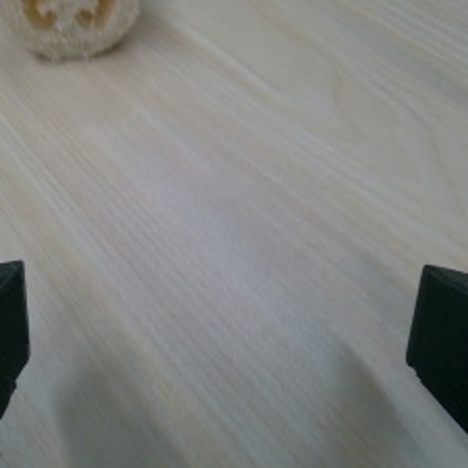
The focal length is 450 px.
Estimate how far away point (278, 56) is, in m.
0.170
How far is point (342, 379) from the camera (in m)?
0.110
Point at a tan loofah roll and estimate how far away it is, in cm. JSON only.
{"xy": [69, 27], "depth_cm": 16.0}
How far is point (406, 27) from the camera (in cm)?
17.8
